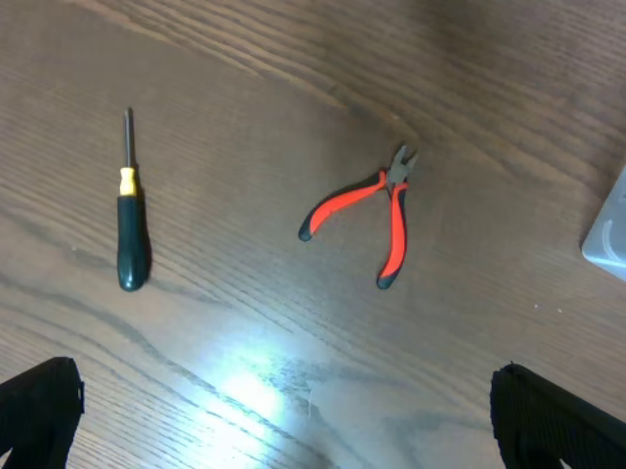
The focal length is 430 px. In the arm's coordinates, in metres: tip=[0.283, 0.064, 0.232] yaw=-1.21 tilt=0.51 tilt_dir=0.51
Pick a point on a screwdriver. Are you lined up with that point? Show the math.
Screwdriver: at (132, 253)
Going straight down, the gripper lands at: (310, 292)
Error right in the picture ≈ -0.141 m
Error up in the picture ≈ 0.030 m
Picture right, in the arm's axes = (cos(yaw), sin(yaw)) = (cos(-1.21), sin(-1.21)) = (0.353, -0.936)
Picture up, in the arm's axes = (-sin(yaw), cos(yaw)) = (0.936, 0.353)
Move = error right · picture right + error up · picture up = -0.141 · (0.353, -0.936) + 0.030 · (0.936, 0.353) = (-0.022, 0.143) m
Target = tip + move = (0.283, 0.064) + (-0.022, 0.143) = (0.261, 0.207) m
Length of the move = √((-0.022)² + 0.143²) = 0.145 m
Lined up (within 0.02 m)? 0.145 ≥ 0.02, so no
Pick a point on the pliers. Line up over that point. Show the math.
Pliers: at (390, 177)
Going straight down, the gripper lands at: (310, 292)
Error right in the picture ≈ 0.062 m
Error up in the picture ≈ 0.090 m
Picture right, in the arm's axes = (cos(yaw), sin(yaw)) = (cos(-1.21), sin(-1.21)) = (0.353, -0.936)
Picture up, in the arm's axes = (-sin(yaw), cos(yaw)) = (0.936, 0.353)
Move = error right · picture right + error up · picture up = 0.062 · (0.353, -0.936) + 0.090 · (0.936, 0.353) = (0.106, -0.026) m
Target = tip + move = (0.283, 0.064) + (0.106, -0.026) = (0.389, 0.038) m
Length of the move = √(0.106² + (-0.026)²) = 0.109 m
Already lined up (within 0.02 m)? 0.109 ≥ 0.02, so no
